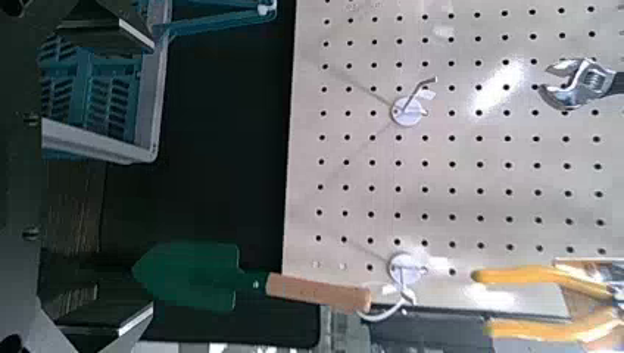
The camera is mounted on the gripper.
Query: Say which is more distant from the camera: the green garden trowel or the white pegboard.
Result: white pegboard
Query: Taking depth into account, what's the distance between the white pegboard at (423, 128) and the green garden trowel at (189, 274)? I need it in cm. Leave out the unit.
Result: 28.2
